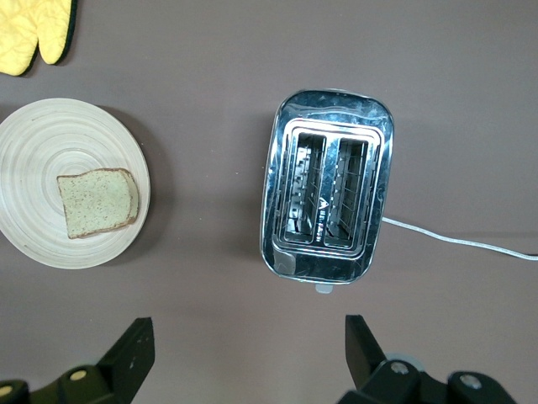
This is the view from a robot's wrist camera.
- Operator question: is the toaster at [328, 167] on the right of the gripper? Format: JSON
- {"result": true}
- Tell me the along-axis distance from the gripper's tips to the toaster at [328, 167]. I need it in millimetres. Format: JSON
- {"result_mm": 254}
